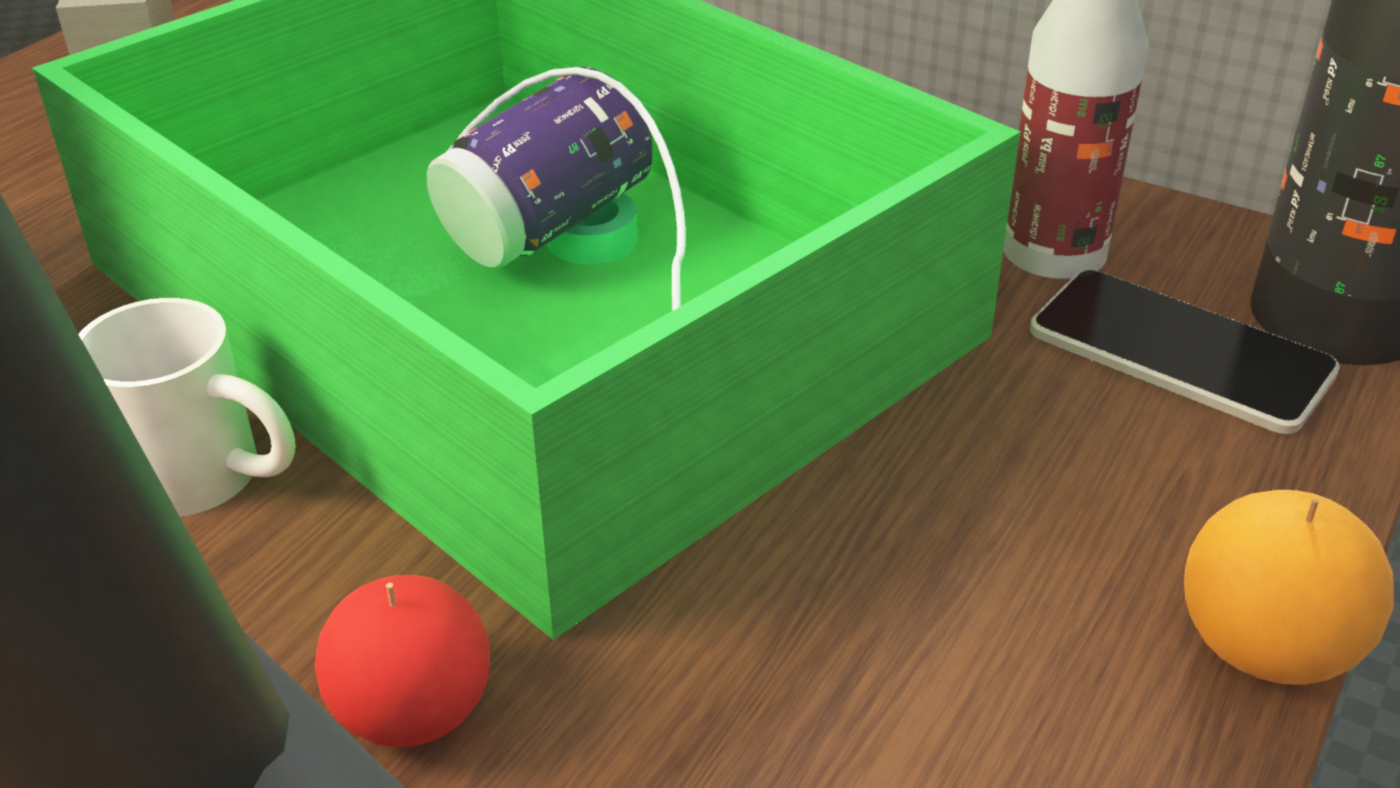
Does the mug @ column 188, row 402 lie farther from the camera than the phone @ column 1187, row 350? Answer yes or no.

No

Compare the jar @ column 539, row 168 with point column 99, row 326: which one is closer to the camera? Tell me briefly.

Point column 99, row 326, it seems.

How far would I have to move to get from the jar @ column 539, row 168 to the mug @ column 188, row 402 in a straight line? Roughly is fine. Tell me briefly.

Around 22 centimeters, point to point.

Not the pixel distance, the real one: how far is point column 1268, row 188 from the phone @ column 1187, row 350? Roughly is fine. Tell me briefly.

Roughly 49 centimeters in a straight line.

